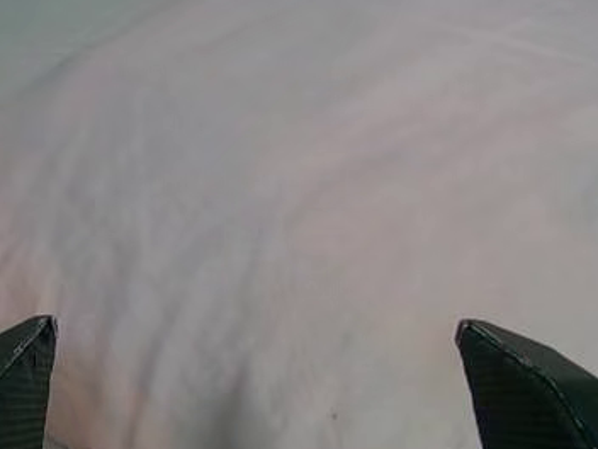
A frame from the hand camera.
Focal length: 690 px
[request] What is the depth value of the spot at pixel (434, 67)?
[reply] Around 0.300m.
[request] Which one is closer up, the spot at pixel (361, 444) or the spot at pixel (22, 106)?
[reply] The closer one is the spot at pixel (361, 444).
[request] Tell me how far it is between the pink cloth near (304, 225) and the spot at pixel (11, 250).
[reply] Roughly 0.117m.
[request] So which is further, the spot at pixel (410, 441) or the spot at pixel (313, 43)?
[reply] Farther: the spot at pixel (313, 43)
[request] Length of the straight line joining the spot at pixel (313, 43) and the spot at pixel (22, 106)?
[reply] It comes to 0.130m.
